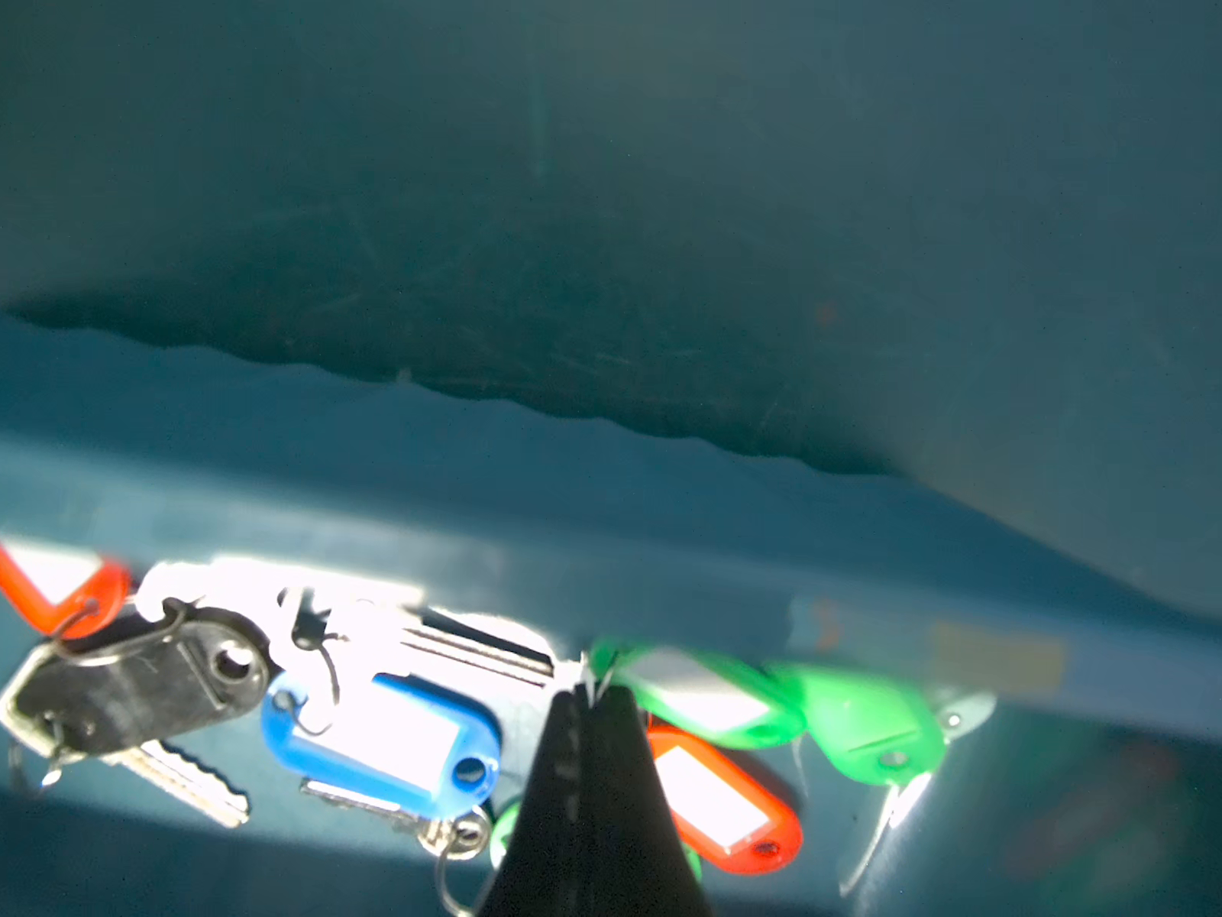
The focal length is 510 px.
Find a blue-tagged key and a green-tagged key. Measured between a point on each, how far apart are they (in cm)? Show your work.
Blue-tagged key: at (404, 746), depth: about 10.1 cm
Green-tagged key: at (704, 692), depth: about 8.7 cm
Gap in the image plane: about 5.8 cm
Depth gap = 10.1 - 8.7 = 1.4 cm
Total distance = sqrt(gap in the image plane^2 + depth gap^2) = sqrt(5.8^2 + 1.4^2) = 6.0 cm
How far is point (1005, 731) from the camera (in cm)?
10.5
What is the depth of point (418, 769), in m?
0.10
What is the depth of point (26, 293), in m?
0.09
